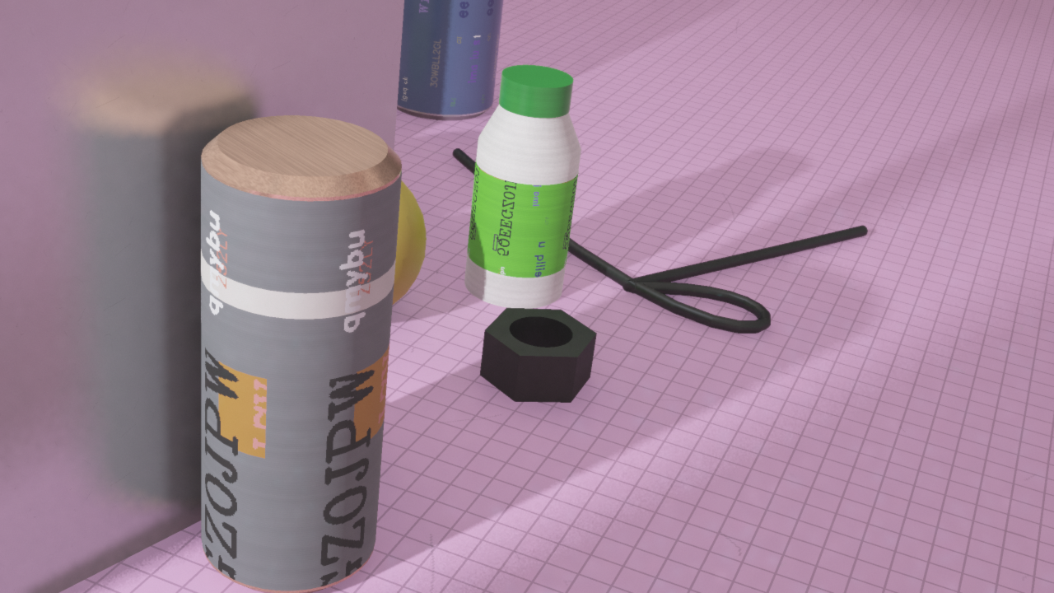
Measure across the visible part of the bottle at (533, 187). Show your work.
True span ≈ 4.3 cm
Opposite edges: (474, 180), (575, 193)
Apparent span = √((575 − 474)² + (193 − 180)²) = 102 px
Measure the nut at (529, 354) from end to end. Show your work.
True span ≈ 4.3 cm
Opposite edges: (481, 353), (593, 357)
Apparent span = √((593 − 481)² + (357 − 353)²) = 112 px
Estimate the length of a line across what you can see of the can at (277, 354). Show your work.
True span ≈ 5.1 cm
Opposite edges: (201, 354), (388, 354)
Apparent span = 388 − 201 = 187 px
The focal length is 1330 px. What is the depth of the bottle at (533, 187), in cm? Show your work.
Depth = focal length × true span ÷ apparent span = 1330 × 4.3 ÷ 102 = 56.1 cm
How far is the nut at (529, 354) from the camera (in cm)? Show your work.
Depth = focal length × true span ÷ apparent span = 1330 × 4.3 ÷ 112 = 51.1 cm
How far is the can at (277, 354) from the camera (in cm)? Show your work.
Depth = focal length × true span ÷ apparent span = 1330 × 5.1 ÷ 187 = 36.3 cm
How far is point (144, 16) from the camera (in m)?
0.337
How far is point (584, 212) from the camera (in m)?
0.682
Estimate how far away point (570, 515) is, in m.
0.447
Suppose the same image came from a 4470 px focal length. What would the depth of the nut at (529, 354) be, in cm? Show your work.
Depth = focal length × true span ÷ apparent span = 4470 × 4.3 ÷ 112 = 171.6 cm
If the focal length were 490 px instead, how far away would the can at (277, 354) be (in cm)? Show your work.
Depth = focal length × true span ÷ apparent span = 490 × 5.1 ÷ 187 = 13.4 cm
